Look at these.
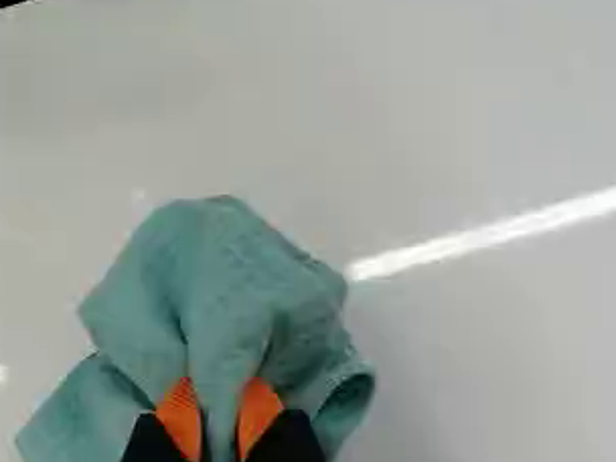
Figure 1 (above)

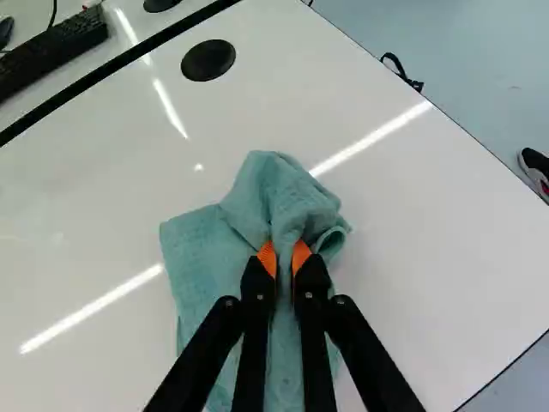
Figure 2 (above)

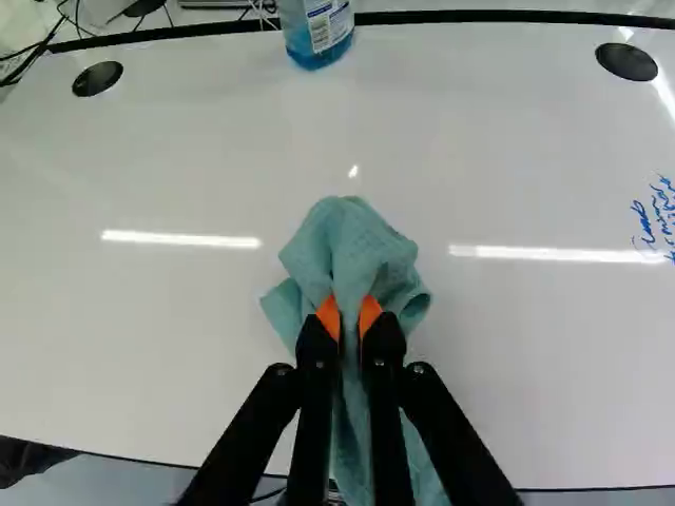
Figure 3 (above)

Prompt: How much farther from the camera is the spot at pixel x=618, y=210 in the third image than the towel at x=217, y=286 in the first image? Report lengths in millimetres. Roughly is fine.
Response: 106

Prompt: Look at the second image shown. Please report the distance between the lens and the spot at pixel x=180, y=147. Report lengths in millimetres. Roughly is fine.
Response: 273

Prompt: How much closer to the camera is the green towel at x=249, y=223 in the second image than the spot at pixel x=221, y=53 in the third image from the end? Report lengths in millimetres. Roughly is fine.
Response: 228

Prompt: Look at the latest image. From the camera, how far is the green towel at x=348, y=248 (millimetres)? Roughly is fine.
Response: 153

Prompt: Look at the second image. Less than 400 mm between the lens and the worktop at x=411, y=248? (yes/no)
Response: yes

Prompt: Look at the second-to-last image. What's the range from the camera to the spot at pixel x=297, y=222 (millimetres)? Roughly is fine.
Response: 148

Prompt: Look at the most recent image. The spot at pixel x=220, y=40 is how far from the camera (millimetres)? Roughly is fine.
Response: 410

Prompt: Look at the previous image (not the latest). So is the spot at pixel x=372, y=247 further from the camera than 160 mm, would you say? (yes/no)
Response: yes

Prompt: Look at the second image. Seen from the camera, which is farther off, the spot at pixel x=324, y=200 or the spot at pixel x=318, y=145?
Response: spot at pixel x=318, y=145

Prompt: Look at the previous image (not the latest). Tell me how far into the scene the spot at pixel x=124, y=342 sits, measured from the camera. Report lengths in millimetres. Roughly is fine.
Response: 204

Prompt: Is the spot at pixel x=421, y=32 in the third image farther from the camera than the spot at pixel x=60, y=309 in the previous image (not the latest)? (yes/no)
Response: yes

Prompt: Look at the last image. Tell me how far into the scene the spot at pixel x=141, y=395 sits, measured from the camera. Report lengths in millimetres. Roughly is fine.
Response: 218

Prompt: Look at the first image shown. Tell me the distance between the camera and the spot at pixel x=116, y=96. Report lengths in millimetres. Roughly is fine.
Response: 377

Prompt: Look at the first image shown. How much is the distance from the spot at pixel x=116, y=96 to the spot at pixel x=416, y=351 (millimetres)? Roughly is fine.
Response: 289

